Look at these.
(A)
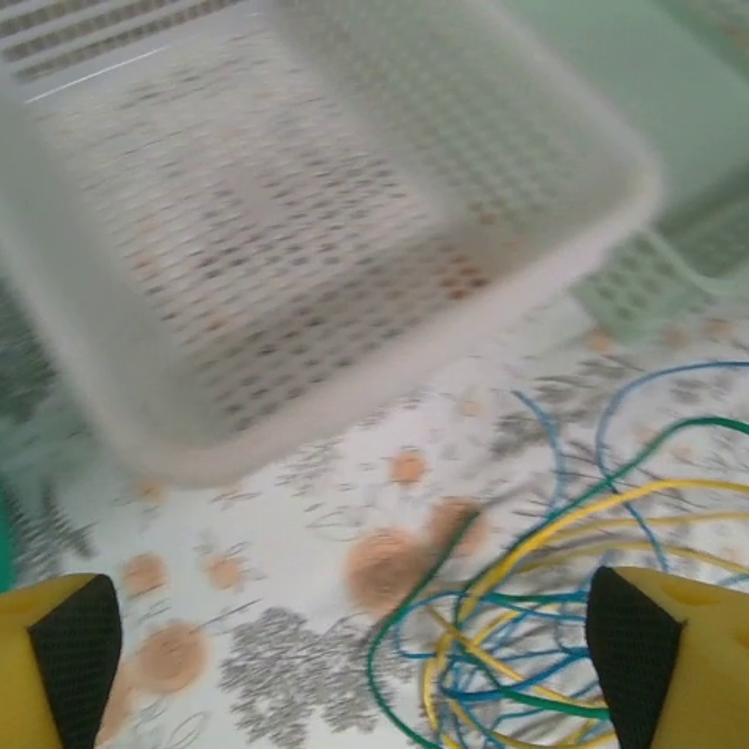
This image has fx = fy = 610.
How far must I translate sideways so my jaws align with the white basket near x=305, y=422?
Left 1.5 cm
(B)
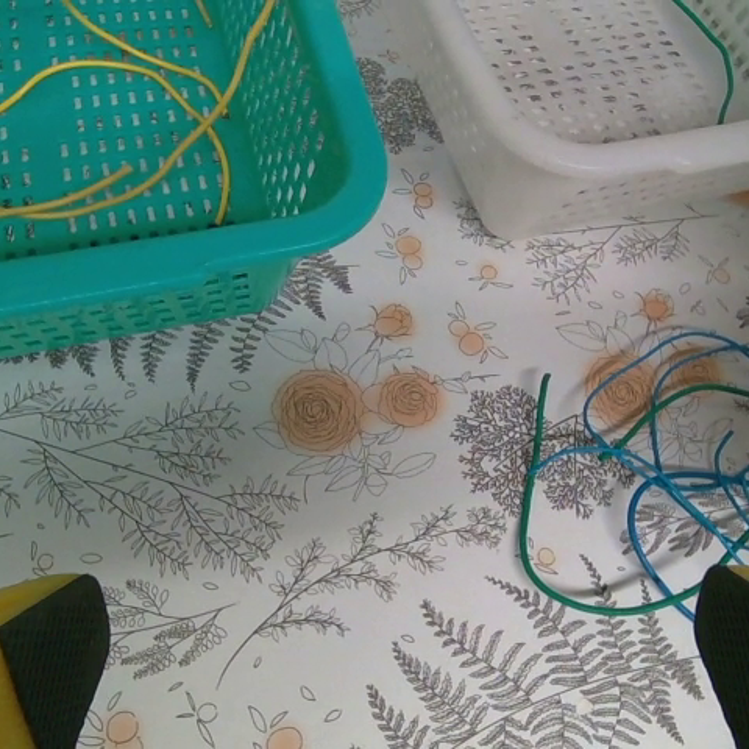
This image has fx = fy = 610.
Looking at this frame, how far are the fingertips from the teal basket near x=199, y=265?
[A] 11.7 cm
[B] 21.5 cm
[A] 11.7 cm
